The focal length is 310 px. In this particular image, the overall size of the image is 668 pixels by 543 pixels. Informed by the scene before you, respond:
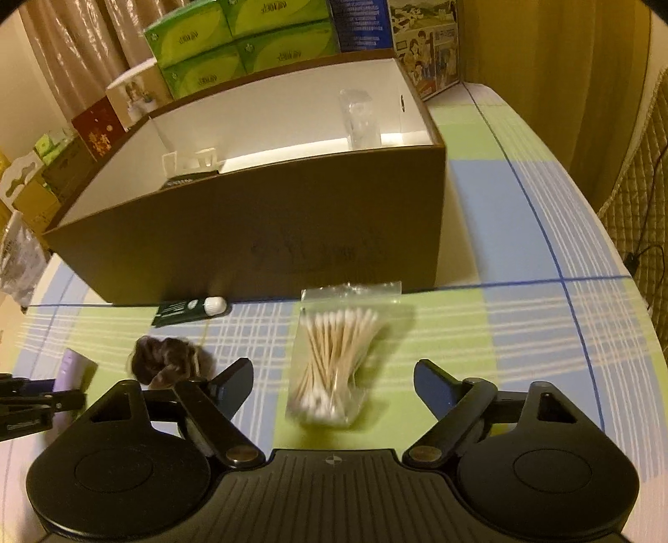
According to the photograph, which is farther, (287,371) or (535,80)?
(535,80)

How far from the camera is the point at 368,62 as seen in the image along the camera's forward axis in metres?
0.281

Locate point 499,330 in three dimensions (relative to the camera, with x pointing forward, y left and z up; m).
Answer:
(0.193, -0.115, -0.029)

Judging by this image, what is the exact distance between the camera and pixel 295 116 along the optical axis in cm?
34.5

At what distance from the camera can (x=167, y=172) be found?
0.323 metres

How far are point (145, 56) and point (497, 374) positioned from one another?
1.647m

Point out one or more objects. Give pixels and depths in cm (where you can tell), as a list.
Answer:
- clear container (360, 119)
- box (272, 233): 18.4 cm
- dark green tube (190, 311): 24.6 cm
- brown scrunchie (166, 363): 19.3 cm

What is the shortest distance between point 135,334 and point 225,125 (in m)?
0.283

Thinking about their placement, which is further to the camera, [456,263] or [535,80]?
[535,80]

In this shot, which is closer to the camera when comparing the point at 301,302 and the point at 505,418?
the point at 505,418

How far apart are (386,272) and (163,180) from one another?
13.84 inches

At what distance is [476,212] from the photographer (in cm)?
25.9

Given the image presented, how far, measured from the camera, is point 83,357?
23.7cm

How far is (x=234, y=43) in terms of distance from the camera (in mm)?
314

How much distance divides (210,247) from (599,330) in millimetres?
292

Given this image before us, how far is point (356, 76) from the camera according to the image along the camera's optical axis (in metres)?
0.297

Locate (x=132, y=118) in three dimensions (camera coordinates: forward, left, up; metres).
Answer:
(0.401, 0.349, 0.296)

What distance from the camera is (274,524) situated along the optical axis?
39 mm
